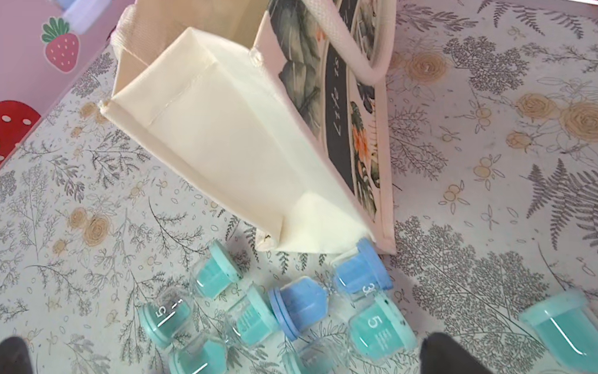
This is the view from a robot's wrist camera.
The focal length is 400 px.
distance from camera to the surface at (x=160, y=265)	442 mm.
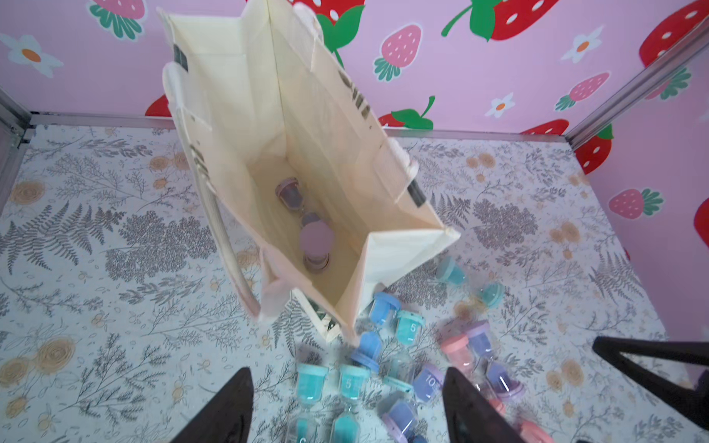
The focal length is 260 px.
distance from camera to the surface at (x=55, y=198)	385 mm.
